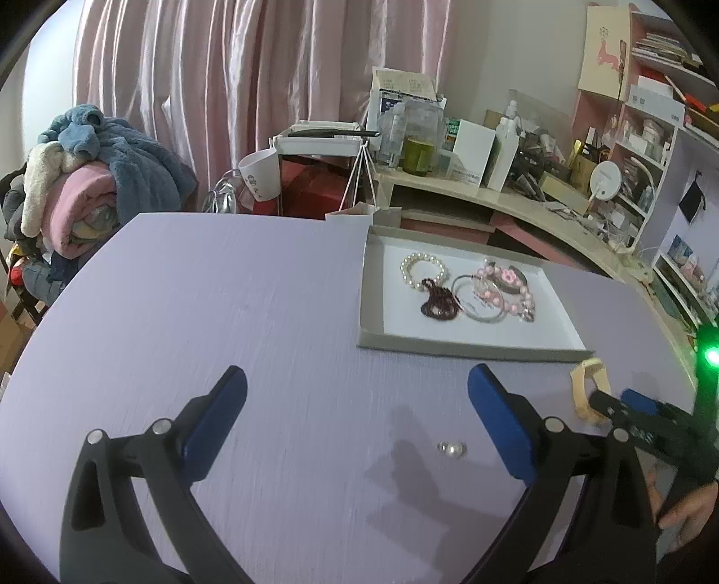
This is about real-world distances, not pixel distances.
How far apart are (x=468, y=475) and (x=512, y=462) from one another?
140 mm

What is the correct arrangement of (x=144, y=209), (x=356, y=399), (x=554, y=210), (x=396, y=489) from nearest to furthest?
(x=396, y=489) → (x=356, y=399) → (x=144, y=209) → (x=554, y=210)

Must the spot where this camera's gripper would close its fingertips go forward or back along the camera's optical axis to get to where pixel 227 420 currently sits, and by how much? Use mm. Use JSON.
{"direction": "back", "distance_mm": 46}

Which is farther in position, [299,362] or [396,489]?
[299,362]

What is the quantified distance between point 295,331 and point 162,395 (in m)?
0.142

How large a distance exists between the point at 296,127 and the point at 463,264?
64.1 cm

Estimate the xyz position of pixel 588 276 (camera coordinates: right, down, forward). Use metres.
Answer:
(0.485, -0.036, 0.430)

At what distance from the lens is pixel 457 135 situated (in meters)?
0.658

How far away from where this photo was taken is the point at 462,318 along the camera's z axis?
295mm

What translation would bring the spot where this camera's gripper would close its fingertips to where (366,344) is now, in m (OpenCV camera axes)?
(0.007, 0.011, 0.115)

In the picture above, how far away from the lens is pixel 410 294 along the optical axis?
1.036 ft

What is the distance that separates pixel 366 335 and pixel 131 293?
0.293 meters

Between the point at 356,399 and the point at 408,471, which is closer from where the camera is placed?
the point at 408,471

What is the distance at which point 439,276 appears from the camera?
1.106ft

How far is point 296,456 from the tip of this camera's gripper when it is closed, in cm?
10.3

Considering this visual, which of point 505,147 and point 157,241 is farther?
point 505,147

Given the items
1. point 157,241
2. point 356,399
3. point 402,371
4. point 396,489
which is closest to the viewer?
point 396,489

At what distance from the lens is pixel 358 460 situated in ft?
0.577

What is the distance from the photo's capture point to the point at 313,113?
80.4cm

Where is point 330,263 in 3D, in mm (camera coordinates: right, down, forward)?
(-35, -37, 341)

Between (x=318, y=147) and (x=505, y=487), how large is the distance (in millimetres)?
673

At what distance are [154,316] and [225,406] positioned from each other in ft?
0.773

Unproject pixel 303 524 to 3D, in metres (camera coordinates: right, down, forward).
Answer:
(-0.037, 0.155, 0.134)

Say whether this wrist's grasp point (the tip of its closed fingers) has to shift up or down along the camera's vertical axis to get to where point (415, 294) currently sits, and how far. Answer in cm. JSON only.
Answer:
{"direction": "up", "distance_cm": 3.3}

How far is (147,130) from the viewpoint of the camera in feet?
2.446

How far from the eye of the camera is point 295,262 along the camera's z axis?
336 mm

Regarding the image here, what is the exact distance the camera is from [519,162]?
2.701 ft
